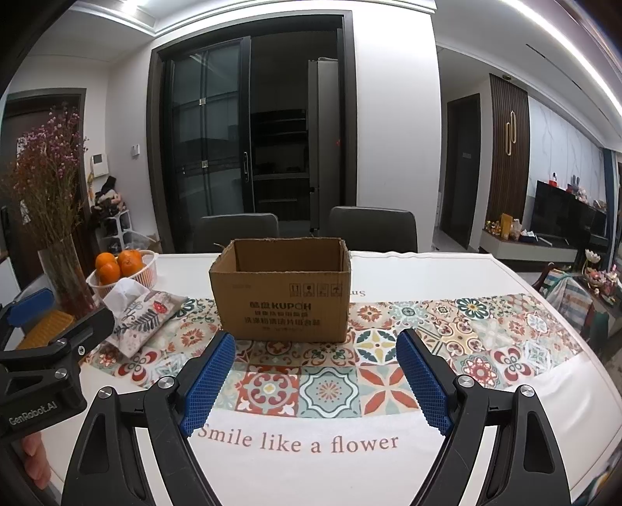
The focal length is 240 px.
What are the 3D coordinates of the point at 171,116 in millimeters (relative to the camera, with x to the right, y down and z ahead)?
(-1114, -1175, 1341)

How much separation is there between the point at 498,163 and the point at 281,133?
2.859 meters

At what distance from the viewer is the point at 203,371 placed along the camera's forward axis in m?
0.083

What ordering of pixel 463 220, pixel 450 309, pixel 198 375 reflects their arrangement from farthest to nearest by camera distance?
pixel 463 220 → pixel 450 309 → pixel 198 375

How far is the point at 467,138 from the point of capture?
94.14 inches

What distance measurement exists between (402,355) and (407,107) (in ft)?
5.432

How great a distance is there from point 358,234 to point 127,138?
1974 mm

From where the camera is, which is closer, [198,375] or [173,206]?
[198,375]

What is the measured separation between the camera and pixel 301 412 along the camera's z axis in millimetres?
298

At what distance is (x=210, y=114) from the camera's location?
1.367 metres

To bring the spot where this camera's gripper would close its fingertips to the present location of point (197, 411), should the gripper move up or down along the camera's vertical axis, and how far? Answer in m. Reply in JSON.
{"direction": "down", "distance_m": 0.017}

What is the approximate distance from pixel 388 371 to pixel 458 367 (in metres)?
0.134

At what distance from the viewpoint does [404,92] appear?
1169 millimetres

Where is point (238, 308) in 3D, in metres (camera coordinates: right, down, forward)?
(-0.131, 0.068, 0.393)

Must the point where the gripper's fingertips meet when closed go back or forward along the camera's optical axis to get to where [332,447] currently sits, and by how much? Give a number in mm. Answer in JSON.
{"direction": "forward", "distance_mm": 117}

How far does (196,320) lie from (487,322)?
66.9cm

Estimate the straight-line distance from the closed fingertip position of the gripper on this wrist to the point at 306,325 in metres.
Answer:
0.283

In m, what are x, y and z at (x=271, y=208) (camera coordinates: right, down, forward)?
(-0.636, -0.886, 3.476)

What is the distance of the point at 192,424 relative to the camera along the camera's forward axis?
0.065 m

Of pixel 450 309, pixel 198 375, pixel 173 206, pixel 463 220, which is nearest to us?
pixel 198 375

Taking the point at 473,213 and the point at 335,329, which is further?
the point at 473,213

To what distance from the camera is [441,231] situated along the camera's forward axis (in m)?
3.418

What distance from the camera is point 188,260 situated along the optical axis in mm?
780

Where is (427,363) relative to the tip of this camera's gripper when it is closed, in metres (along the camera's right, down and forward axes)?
(0.046, 0.003, -0.043)

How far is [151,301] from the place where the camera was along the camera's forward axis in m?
0.440

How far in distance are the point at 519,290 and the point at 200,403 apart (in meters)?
0.828

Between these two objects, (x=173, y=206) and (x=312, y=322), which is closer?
(x=312, y=322)
